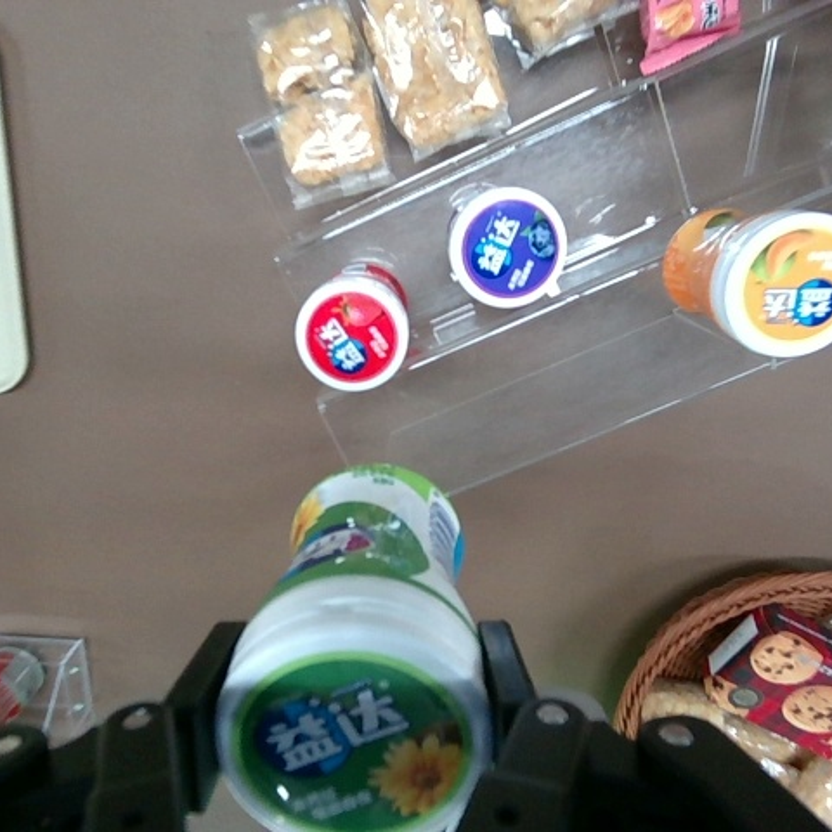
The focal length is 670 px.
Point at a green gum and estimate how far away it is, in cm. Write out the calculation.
Location: (356, 685)
Edge pixels: (236, 649), (479, 649)
Span in pixels = 479 - 236 = 243 px
Actual span ~ 4.7 cm
Distance = focal length * actual span / span in pixels = 670 * 4.7 / 243 = 13.0 cm
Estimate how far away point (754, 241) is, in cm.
24.7
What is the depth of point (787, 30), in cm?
42.1
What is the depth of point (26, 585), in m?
0.573
